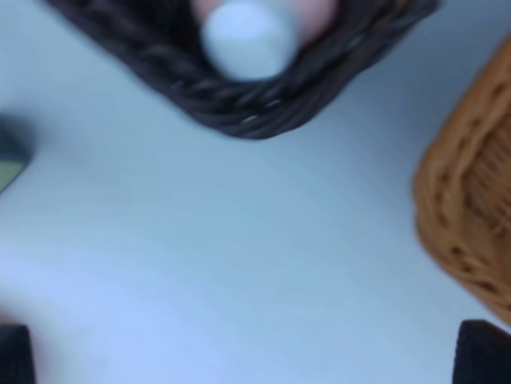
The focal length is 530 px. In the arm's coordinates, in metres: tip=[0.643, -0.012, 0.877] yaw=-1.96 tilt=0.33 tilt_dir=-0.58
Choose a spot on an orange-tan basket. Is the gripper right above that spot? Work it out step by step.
Orange-tan basket: pixel (455, 211)
Going straight down, the gripper lands at: (219, 256)
Offset right in the picture ~ 0.080 m
Offset up in the picture ~ 0.026 m
Picture right, in the arm's axes = (cos(yaw), sin(yaw)) = (cos(-1.96), sin(-1.96)) = (-0.379, -0.925)
Picture up, in the arm's axes = (-sin(yaw), cos(yaw)) = (0.925, -0.379)
Move = offset right * picture right + offset up * picture up = 0.080 * (-0.379, -0.925) + 0.026 * (0.925, -0.379) = (-0.006, -0.084) m
New position = tip + move = (0.643, -0.012) + (-0.006, -0.084) = (0.637, -0.096) m
Length of the move = sqrt((-0.006)**2 + (-0.084)**2) = 0.084 m
Lined up (within 0.02 m)? 0.084 >= 0.02, so no
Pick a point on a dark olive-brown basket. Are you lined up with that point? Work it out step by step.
Dark olive-brown basket: pixel (152, 34)
Going straight down, the gripper lands at: (219, 256)
Offset right in the picture ~ -0.025 m
Offset up in the picture ~ 0.085 m
Picture right, in the arm's axes = (cos(yaw), sin(yaw)) = (cos(-1.96), sin(-1.96)) = (-0.379, -0.925)
Picture up, in the arm's axes = (-sin(yaw), cos(yaw)) = (0.925, -0.379)
Move = offset right * picture right + offset up * picture up = -0.025 * (-0.379, -0.925) + 0.085 * (0.925, -0.379) = (0.088, -0.009) m
New position = tip + move = (0.643, -0.012) + (0.088, -0.009) = (0.731, -0.021) m
Length of the move = sqrt(0.088**2 + (-0.009)**2) = 0.088 m
Lined up (within 0.02 m)? 0.088 >= 0.02, so no
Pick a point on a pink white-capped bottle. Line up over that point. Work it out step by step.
Pink white-capped bottle: pixel (253, 39)
Going straight down, the gripper lands at: (219, 256)
Offset right in the picture ~ 0.007 m
Offset up in the picture ~ 0.083 m
Picture right, in the arm's axes = (cos(yaw), sin(yaw)) = (cos(-1.96), sin(-1.96)) = (-0.379, -0.925)
Picture up, in the arm's axes = (-sin(yaw), cos(yaw)) = (0.925, -0.379)
Move = offset right * picture right + offset up * picture up = 0.007 * (-0.379, -0.925) + 0.083 * (0.925, -0.379) = (0.074, -0.038) m
New position = tip + move = (0.643, -0.012) + (0.074, -0.038) = (0.717, -0.050) m
Length of the move = sqrt(0.074**2 + (-0.038)**2) = 0.083 m
Lined up already (within 0.02 m)? 0.083 >= 0.02, so no
